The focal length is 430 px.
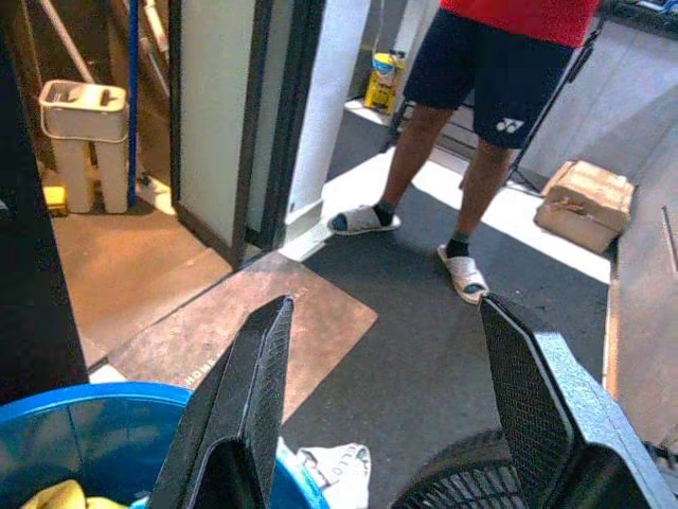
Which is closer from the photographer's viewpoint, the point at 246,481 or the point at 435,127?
the point at 246,481

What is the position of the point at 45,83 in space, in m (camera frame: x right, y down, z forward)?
(-0.811, -0.463, 1.176)

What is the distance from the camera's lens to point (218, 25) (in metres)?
0.903

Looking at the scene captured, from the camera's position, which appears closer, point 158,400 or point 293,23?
point 158,400

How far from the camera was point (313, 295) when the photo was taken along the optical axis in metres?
1.145

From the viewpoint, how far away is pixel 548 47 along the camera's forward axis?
3.109 ft

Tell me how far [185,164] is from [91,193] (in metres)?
0.315

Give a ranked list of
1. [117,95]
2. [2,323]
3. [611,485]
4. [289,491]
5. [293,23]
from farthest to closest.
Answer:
[117,95] > [293,23] > [2,323] > [289,491] > [611,485]

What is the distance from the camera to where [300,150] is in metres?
1.109

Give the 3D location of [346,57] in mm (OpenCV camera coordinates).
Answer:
(19, -492, 1088)

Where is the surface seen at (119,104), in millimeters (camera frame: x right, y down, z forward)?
(-574, -383, 1113)

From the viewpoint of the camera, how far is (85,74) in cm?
116.9

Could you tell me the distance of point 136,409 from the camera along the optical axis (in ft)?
1.014

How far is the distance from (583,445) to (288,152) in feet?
3.457

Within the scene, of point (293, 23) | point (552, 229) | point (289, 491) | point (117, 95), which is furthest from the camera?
point (552, 229)

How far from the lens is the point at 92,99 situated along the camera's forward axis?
1109 mm

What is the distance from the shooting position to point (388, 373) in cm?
100.5

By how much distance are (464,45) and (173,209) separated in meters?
0.935

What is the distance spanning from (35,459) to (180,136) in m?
0.958

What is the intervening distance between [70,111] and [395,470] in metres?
1.118

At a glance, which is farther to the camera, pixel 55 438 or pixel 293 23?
pixel 293 23

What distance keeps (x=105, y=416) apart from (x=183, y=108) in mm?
928

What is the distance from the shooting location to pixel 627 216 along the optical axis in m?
1.554
